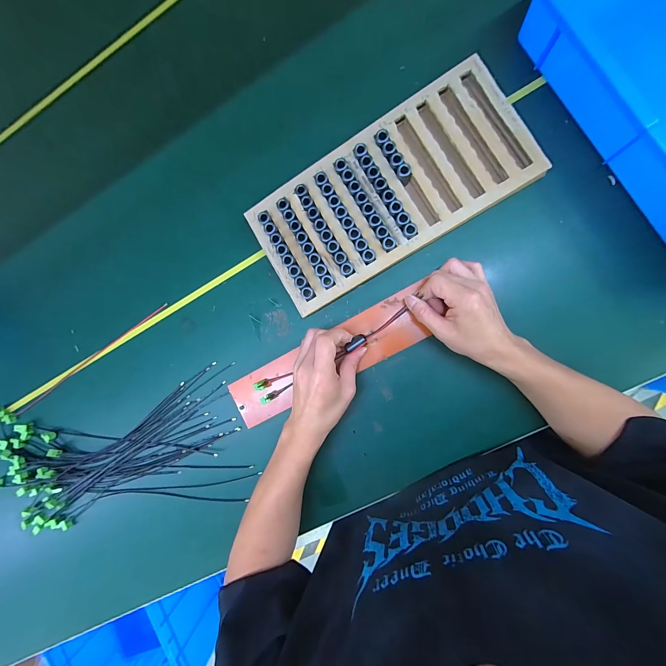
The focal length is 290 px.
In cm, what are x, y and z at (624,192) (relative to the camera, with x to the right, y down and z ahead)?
(35.1, -16.8, 34.5)

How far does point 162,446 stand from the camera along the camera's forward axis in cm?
45.4

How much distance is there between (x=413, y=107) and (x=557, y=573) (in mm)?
487

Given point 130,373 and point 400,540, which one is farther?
point 130,373

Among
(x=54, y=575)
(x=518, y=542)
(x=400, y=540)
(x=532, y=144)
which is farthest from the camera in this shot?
(x=54, y=575)

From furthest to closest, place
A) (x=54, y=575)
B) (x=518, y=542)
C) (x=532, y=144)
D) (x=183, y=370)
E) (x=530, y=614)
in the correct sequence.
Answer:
(x=54, y=575) → (x=183, y=370) → (x=532, y=144) → (x=518, y=542) → (x=530, y=614)

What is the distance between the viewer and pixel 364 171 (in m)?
0.38

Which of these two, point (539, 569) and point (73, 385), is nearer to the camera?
point (539, 569)

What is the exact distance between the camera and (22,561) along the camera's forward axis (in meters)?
0.56

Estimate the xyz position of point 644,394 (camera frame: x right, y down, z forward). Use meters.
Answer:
(0.987, 0.194, 0.910)

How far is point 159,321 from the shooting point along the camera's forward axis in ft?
1.51

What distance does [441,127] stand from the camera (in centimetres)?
36.9

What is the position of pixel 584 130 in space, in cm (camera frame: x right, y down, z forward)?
(30.5, -24.5, 34.8)

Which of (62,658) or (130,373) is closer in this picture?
(130,373)

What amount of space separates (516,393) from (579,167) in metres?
0.29

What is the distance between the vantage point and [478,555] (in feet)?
0.75

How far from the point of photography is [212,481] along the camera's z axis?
0.45 m

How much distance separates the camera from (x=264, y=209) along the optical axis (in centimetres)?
40.4

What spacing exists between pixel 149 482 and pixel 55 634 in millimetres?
563

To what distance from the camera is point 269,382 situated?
0.42 m

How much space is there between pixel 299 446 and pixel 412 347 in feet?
0.64

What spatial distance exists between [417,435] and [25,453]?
652mm

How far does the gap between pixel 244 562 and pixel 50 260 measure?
0.55 metres
